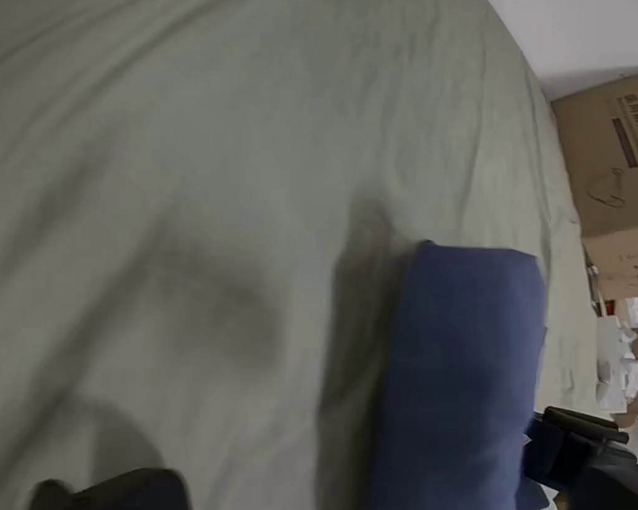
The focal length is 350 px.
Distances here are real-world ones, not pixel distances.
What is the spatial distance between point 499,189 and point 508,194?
0.030m

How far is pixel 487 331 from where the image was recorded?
0.424ft

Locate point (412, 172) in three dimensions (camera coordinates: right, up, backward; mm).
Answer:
(60, 56, -226)

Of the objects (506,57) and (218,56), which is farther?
(506,57)

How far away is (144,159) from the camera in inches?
4.57

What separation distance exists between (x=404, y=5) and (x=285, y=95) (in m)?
0.246

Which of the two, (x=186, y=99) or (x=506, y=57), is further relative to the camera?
(x=506, y=57)

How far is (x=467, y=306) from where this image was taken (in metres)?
0.136

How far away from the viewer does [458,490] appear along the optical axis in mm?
113

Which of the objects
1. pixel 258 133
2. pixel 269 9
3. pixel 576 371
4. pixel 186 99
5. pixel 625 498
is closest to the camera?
pixel 625 498

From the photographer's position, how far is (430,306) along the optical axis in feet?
0.474

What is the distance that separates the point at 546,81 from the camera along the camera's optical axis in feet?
3.198

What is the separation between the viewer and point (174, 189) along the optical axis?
0.398ft

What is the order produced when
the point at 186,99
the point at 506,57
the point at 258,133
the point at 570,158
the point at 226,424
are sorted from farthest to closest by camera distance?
the point at 570,158 > the point at 506,57 > the point at 258,133 > the point at 186,99 > the point at 226,424

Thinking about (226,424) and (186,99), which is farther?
(186,99)

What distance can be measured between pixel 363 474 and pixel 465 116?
33.3cm

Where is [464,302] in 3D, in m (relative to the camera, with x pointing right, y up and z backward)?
(0.061, -0.019, -0.138)

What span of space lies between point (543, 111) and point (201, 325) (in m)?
1.030

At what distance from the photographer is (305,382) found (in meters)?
0.137

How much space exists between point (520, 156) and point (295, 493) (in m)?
0.507

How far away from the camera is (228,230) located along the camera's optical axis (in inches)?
5.20

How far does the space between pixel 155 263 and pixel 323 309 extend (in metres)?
0.073

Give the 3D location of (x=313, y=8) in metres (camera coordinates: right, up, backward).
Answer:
(-0.010, 0.165, -0.201)
